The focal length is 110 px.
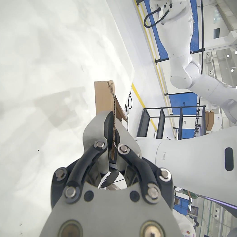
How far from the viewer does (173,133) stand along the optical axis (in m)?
4.562

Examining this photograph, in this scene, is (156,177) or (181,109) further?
(181,109)

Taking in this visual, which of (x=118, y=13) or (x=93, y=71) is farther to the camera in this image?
(x=118, y=13)

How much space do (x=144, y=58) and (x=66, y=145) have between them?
2672 millimetres

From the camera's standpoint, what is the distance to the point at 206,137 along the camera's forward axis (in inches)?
16.24

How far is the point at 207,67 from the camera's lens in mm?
3986

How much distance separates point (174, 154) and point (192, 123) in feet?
14.317

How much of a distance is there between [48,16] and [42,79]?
16.2 centimetres

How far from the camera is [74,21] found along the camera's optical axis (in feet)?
1.001

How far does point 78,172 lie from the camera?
0.068 m

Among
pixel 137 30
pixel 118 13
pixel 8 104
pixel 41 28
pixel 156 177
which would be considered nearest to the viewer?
pixel 156 177

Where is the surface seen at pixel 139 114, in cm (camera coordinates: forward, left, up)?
(224.3, -43.5, 8.0)

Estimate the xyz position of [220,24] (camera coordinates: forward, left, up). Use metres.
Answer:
(3.407, -3.510, 3.227)

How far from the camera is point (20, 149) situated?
0.658ft

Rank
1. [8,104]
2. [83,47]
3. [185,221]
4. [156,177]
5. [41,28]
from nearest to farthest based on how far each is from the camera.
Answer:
[156,177], [8,104], [41,28], [83,47], [185,221]

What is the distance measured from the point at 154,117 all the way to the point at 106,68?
2.309 meters

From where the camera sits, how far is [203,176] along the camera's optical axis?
34.8cm

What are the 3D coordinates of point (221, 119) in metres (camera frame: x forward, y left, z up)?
(1.627, -1.577, -0.021)

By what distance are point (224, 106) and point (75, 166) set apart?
0.620 metres

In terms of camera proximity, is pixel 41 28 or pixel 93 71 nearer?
pixel 41 28

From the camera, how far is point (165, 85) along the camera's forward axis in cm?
367.4

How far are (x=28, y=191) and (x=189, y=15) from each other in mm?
650

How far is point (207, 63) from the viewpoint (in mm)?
3935
